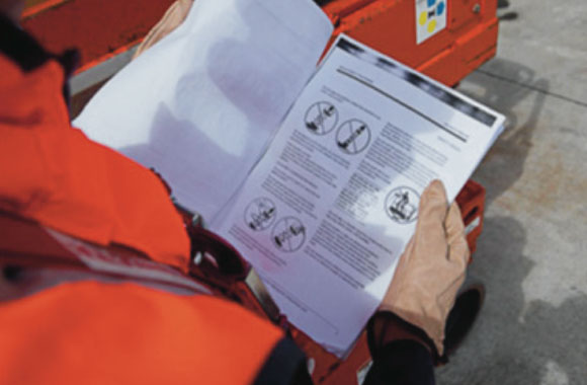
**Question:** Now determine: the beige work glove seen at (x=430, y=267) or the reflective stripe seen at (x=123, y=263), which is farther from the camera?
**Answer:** the beige work glove

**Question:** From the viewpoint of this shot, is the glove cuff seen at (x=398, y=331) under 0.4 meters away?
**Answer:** no

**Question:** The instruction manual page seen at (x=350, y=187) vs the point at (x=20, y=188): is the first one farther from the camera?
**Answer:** yes

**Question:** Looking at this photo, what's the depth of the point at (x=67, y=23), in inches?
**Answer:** approximately 38.5 inches

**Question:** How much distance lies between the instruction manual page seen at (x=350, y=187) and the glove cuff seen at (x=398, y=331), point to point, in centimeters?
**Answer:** approximately 16.4 centimeters

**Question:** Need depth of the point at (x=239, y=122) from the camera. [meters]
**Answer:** approximately 0.889 meters

